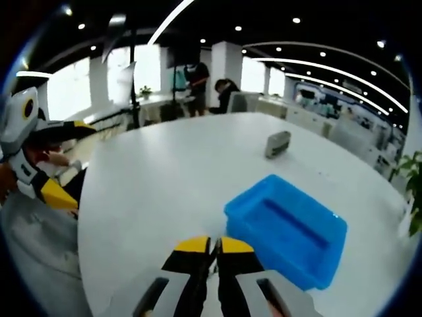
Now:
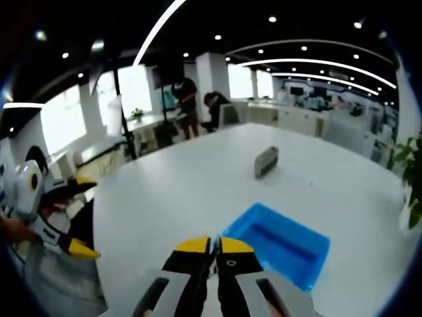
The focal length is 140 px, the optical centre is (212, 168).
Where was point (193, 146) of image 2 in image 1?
[201, 123]
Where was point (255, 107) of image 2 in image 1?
[265, 101]
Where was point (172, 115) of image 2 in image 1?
[180, 97]
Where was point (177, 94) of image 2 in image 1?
[189, 76]
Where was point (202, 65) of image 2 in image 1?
[218, 52]
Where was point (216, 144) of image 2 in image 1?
[225, 124]
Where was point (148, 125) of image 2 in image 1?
[154, 102]
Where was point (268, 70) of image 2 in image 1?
[283, 70]
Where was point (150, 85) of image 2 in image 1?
[162, 65]
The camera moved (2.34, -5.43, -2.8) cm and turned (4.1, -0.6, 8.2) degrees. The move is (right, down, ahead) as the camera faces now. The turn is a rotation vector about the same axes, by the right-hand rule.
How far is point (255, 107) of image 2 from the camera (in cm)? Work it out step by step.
In image 1: (265, 101)
Lens distortion: too large to triangulate
Estimated depth ≈ 340.5 cm
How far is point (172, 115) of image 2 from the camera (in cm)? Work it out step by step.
In image 1: (180, 97)
Lens distortion: too large to triangulate
Estimated depth ≈ 209.9 cm
